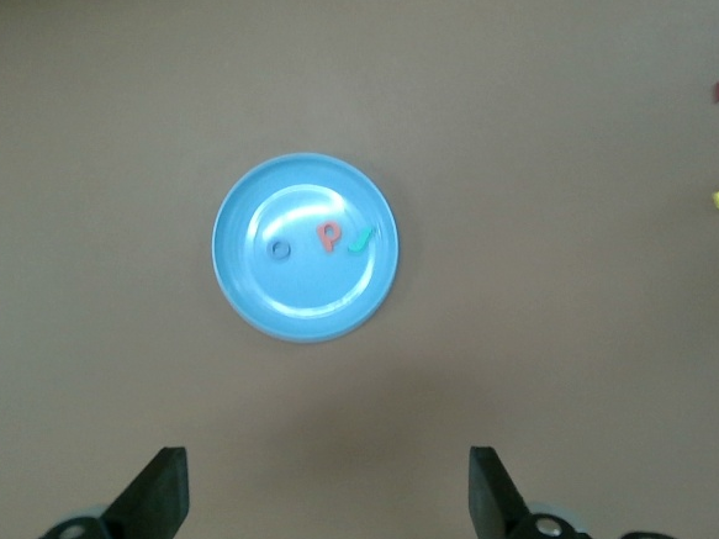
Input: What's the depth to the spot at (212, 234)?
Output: 531 mm
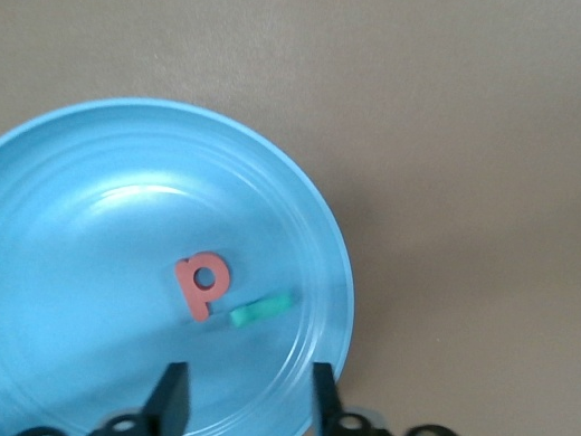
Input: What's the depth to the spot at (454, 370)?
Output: 261 mm
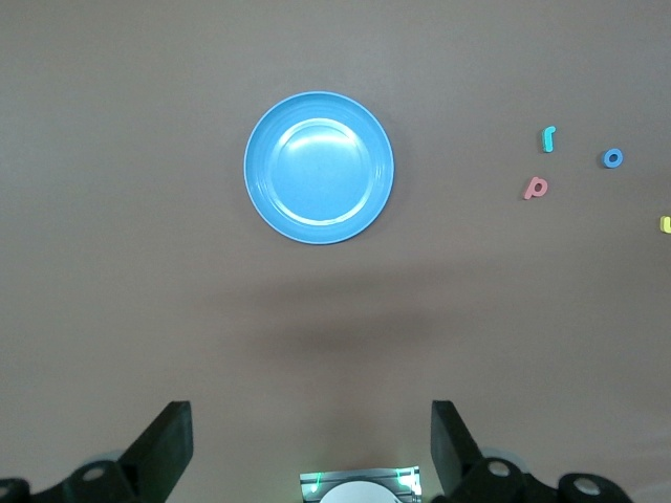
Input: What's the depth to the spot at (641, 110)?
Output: 537 mm
